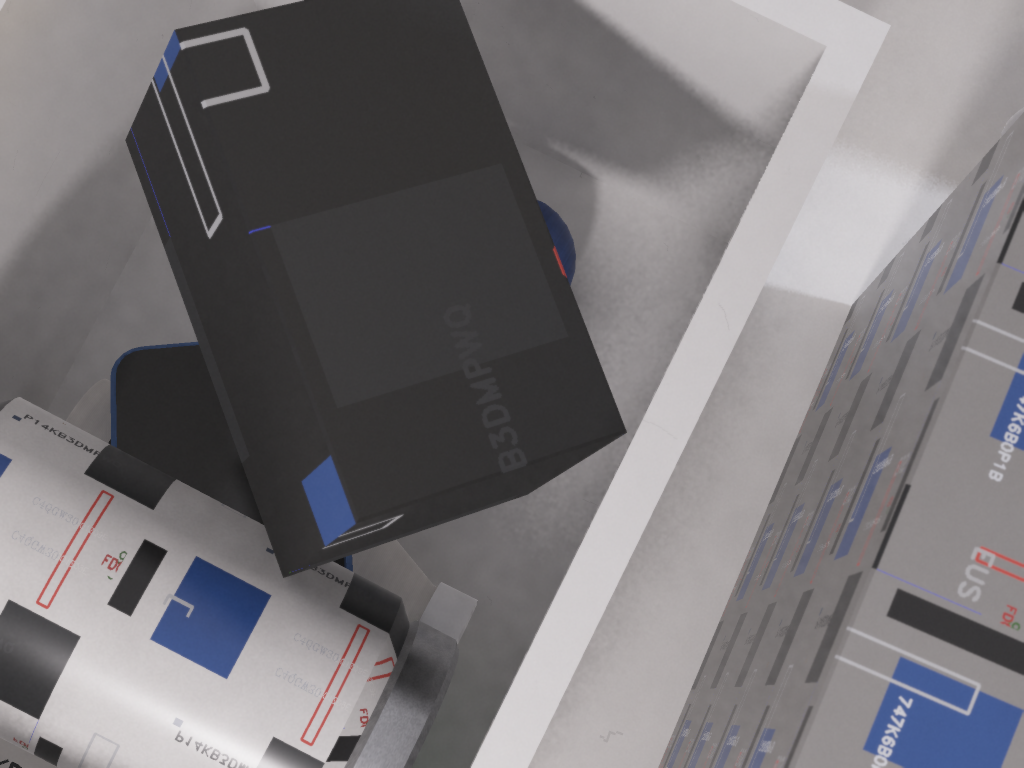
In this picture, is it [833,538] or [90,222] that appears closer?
[833,538]

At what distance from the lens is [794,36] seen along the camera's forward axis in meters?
0.502

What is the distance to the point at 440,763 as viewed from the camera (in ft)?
2.252

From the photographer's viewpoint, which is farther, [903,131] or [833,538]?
[903,131]

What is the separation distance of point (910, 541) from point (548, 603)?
0.294 m

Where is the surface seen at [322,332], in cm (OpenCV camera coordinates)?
(-4.3, -1.2, 48.0)

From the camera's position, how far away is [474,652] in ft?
2.269

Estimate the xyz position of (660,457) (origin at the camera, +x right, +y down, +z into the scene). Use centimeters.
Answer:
(3.4, 1.7, 48.3)

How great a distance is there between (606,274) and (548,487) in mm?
74

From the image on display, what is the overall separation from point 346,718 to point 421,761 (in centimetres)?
17.0

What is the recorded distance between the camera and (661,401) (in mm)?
485

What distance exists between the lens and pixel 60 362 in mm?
690

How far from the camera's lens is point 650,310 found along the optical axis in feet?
2.325

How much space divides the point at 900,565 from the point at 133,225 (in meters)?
0.359

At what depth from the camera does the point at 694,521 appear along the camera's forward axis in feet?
2.301

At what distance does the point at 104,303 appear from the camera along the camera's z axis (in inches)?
27.84

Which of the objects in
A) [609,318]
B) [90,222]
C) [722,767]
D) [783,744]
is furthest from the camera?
[609,318]

